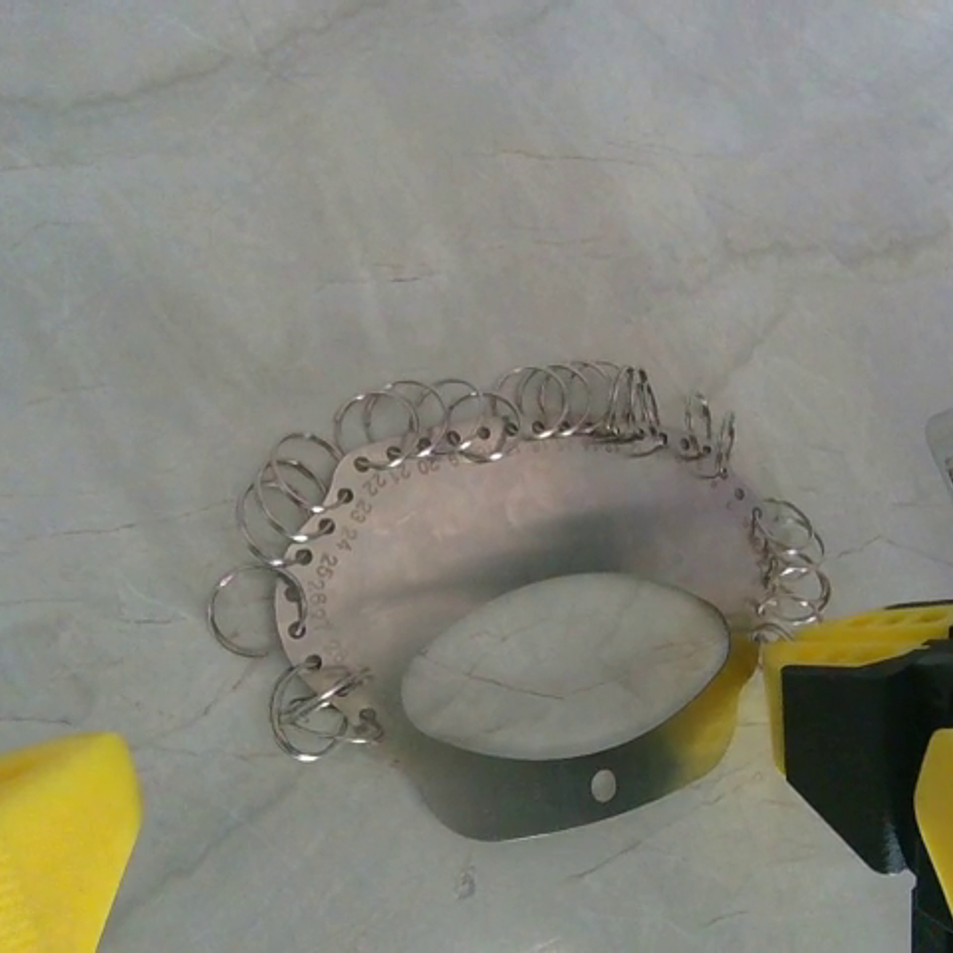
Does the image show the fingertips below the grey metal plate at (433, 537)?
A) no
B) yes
B
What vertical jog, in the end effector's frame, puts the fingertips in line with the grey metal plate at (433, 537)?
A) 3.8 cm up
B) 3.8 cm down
B
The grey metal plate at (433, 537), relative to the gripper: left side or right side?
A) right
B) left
B
